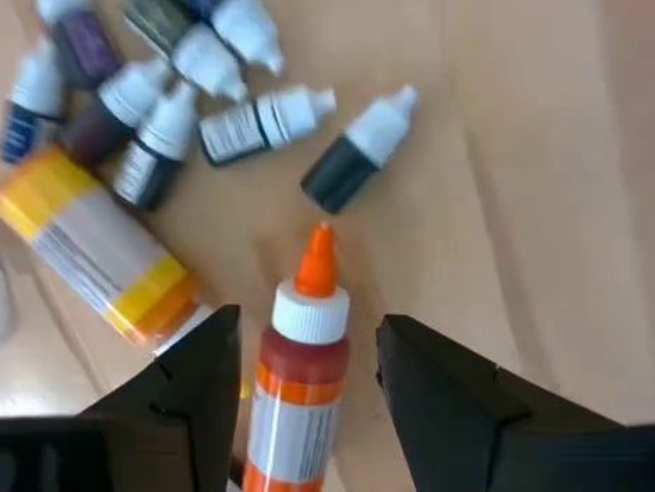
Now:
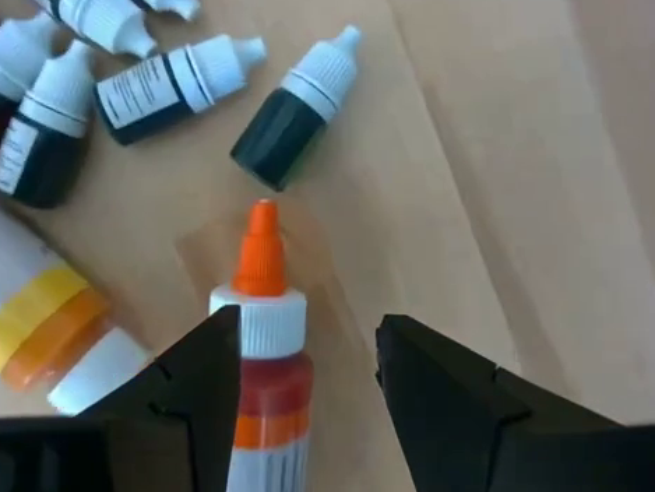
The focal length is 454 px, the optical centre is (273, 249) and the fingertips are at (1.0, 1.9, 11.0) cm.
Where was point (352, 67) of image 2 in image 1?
[404, 124]
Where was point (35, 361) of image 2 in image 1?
[150, 328]
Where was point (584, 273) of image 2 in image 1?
[584, 294]
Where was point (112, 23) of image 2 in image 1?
[216, 75]
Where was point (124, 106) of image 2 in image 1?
[221, 144]
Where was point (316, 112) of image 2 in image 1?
[370, 161]
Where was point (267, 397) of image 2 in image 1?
[314, 373]
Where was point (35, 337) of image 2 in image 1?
[150, 312]
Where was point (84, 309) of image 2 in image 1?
[182, 293]
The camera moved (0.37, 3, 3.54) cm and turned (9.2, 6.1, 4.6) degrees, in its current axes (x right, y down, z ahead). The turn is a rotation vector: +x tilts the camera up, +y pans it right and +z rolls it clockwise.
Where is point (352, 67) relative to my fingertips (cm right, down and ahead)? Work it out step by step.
Same point in image 1: (404, 124)
Lens distortion: small
Without the rotation = (404, 124) rotated by (-9.2, -6.1, -4.6) degrees = (343, 194)
Disparity in y = 194 - 67 = 127 px
Pixels from centre = 194 - 249 = -55 px
Depth = (focal length × move down - pixels from centre × move ahead) / disparity = (454 × 3 - (-55) × 3.54) / 127 = (1362 - (-194.7)) / 127 = 1556.7 / 127 = 12.3 cm
Right of the camera = (x - centre x) × depth / focal length = (352 - 273) × 12.3 / 454 = 2.1 cm
Down from the camera = (y - centre y) × depth / focal length = (67 - 249) × 12.3 / 454 = -4.9 cm
From the fingertips = (right, down, depth) - fingertips = (2.1, -4.9, 12.3) - (1.0, 1.9, 11.0) = (1.1, -6.8, 1.3) cm
If I closed now, would that point be between the fingertips? no
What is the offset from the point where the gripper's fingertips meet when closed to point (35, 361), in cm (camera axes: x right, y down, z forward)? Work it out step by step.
Same point in image 1: (150, 328)
Lens distortion: small
Without the rotation = (150, 328) rotated by (-9.2, -6.1, -4.6) degrees = (100, 423)
Disparity in x = 100 - 35 = 65 px
Pixels from centre = 100 - 273 = -173 px
Depth = (focal length × move right - pixels from centre × move ahead) / disparity = (454 × 0.37 - (-173) × 3.54) / 65 = (167.98 - (-612.42)) / 65 = 780.4 / 65 = 12.0 cm
Right of the camera = (x - centre x) × depth / focal length = (35 - 273) × 12.0 / 454 = -6.3 cm
Down from the camera = (y - centre y) × depth / focal length = (361 - 249) × 12.0 / 454 = 3.0 cm
From the fingertips = (right, down, depth) - fingertips = (-6.3, 3.0, 12.0) - (1.0, 1.9, 11.0) = (-7.3, 1.1, 1.0) cm
If I closed now, would that point be between the fingertips? no
